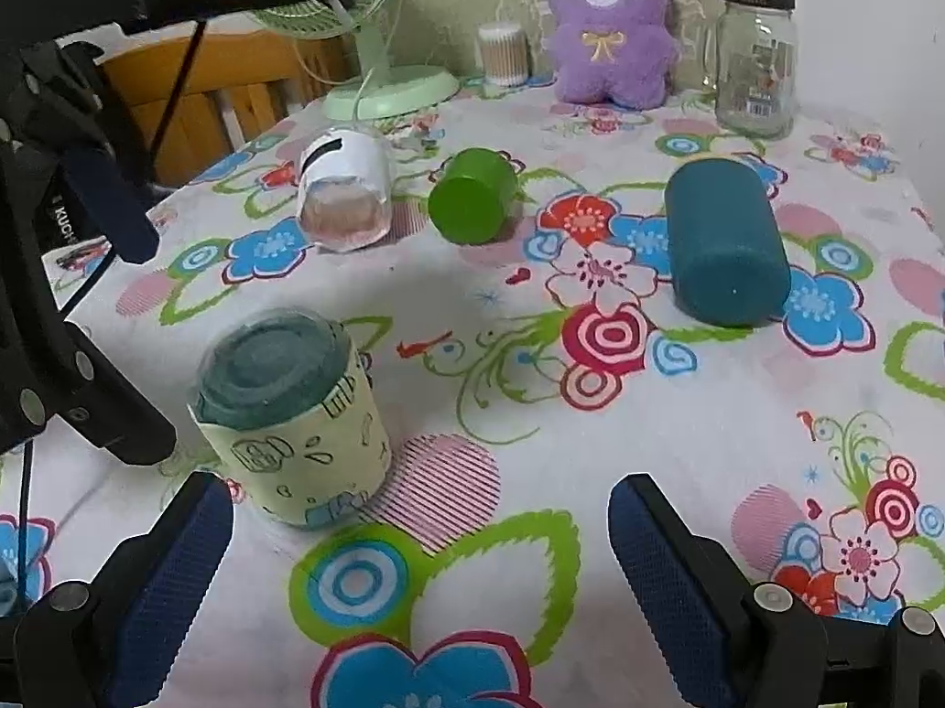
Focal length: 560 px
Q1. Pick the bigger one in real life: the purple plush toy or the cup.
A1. The purple plush toy.

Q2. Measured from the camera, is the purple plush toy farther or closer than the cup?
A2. Farther.

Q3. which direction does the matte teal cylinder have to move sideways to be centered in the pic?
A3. Left.

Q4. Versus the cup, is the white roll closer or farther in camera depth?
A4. Farther.

